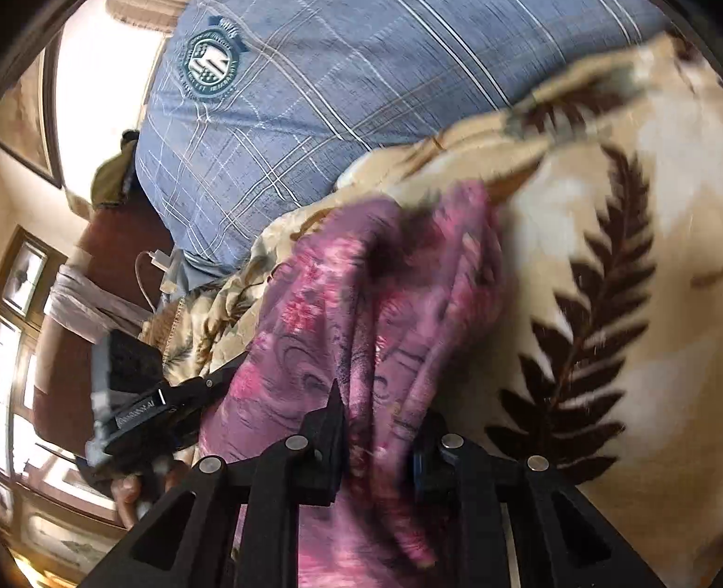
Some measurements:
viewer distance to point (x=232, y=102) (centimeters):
29.7
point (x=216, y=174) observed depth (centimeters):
40.7
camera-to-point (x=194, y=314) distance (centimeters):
50.4
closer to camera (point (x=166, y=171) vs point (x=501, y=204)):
point (x=501, y=204)
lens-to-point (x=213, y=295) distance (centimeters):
51.3
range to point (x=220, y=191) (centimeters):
43.2
